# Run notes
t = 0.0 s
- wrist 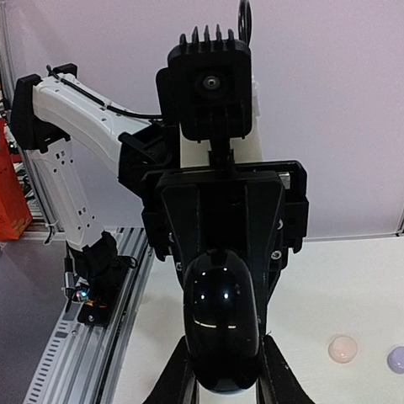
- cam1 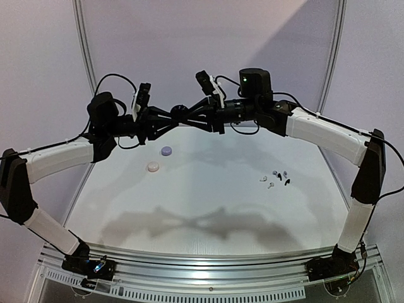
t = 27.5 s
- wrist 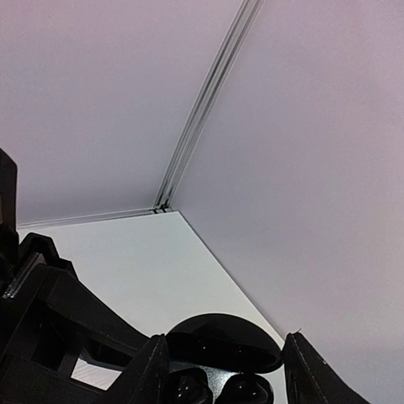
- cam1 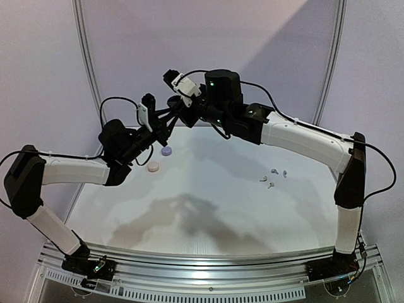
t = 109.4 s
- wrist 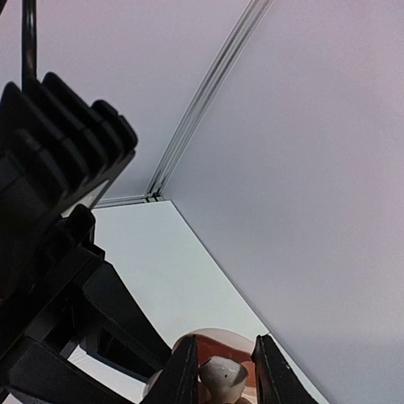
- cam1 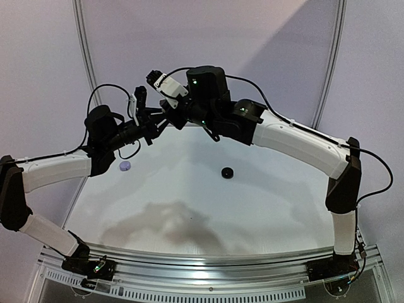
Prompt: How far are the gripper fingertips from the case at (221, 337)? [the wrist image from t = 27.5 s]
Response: About 5 mm straight-line.

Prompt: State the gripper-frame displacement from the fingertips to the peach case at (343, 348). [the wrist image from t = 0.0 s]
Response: 206 mm to the right, 314 mm down and 207 mm forward.

